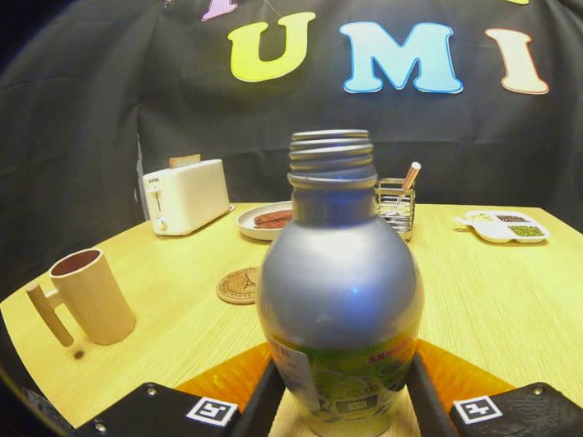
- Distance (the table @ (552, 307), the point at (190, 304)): 16.8 inches
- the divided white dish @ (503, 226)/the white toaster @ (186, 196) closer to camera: the divided white dish
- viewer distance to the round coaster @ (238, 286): 13.1 inches
